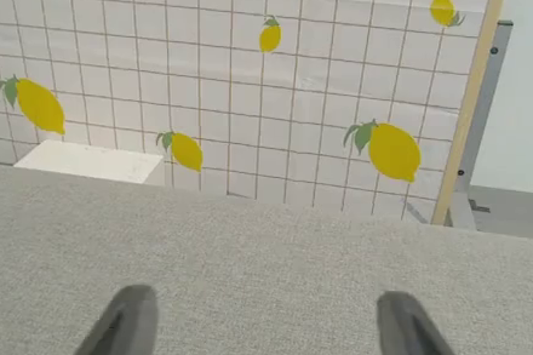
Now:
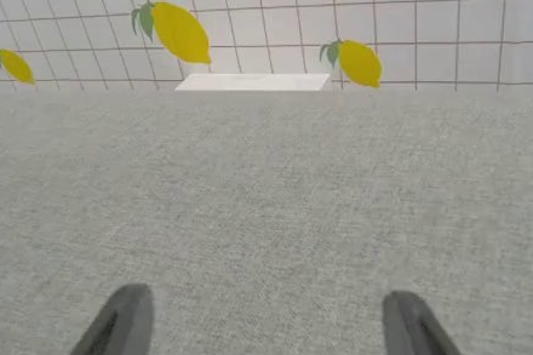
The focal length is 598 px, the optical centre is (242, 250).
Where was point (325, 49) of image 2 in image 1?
[160, 136]
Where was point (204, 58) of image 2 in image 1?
[58, 129]
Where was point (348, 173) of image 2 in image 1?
[156, 234]
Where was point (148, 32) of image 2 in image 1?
[11, 101]
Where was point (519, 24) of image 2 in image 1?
[299, 140]
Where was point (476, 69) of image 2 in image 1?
[270, 168]
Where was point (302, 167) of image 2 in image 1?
[131, 229]
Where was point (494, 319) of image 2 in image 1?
[209, 301]
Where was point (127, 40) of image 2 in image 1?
out of view
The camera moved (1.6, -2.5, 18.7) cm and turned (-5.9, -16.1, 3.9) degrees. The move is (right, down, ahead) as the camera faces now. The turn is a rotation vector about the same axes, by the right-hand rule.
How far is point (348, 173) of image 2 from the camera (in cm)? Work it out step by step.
Match in image 1: (156, 234)
Lens distortion: small
Corrected for the turn = (156, 234) rotated by (5.9, 16.1, -3.9) degrees = (322, 172)
Disparity in x = 322 - 348 = -26 px
Pixels from centre = 322 - 242 = 80 px
Depth = (focal length · move right - pixels from centre · move ahead) / disparity = (598 · 1.6 - 80 · 18.7) / (-26) = (956.8 - 1496) / (-26) = -539.2 / (-26) = 20.7 cm
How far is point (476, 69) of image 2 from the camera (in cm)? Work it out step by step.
Match in image 1: (270, 168)
Lens distortion: small
Corrected for the turn = (270, 168) rotated by (5.9, 16.1, -3.9) degrees = (439, 90)
Disparity in x = 439 - 476 = -37 px
Pixels from centre = 439 - 242 = 197 px
Depth = (focal length · move right - pixels from centre · move ahead) / disparity = (598 · 1.6 - 197 · 18.7) / (-37) = (956.8 - 3683.9) / (-37) = -2727.1 / (-37) = 73.7 cm
